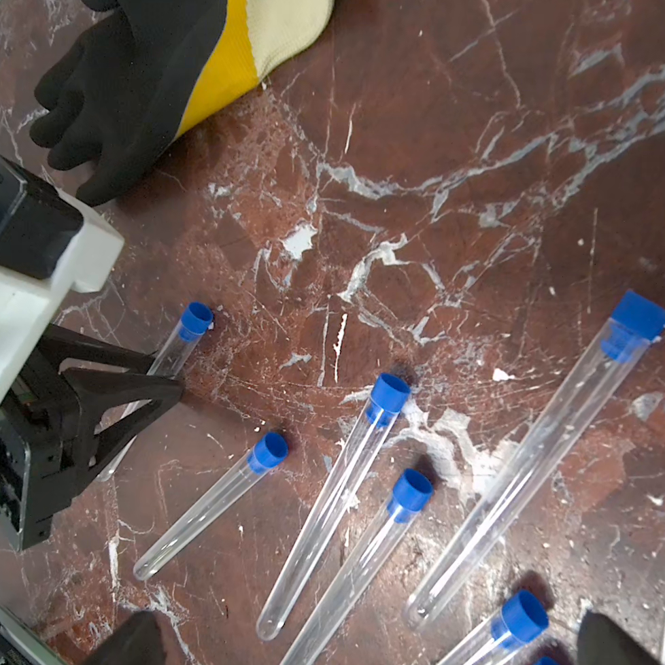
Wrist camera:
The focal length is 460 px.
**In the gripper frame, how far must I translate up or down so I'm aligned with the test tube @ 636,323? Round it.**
In the gripper's frame, the vertical correction needed to align with the test tube @ 636,323 is 3 centimetres up.

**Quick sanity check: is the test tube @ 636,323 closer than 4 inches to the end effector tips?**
No.

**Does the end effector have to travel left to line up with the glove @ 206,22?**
Yes.

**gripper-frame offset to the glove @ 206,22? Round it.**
The TCP reaches the glove @ 206,22 after a tool-frame translation of 8 centimetres left, 13 centimetres up and 21 centimetres forward.

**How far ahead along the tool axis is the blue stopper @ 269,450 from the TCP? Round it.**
Only counting the approach direction, the blue stopper @ 269,450 is forward of the fingertip plane by 13 centimetres.

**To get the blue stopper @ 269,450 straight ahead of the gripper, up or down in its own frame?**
In the end effector's frame, the vertical direction toward the blue stopper @ 269,450 is down.

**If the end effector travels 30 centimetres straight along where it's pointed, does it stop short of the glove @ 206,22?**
No.

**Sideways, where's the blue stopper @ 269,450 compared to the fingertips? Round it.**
The off-center distance of the blue stopper @ 269,450 from the gripper centerline is 5 centimetres left.

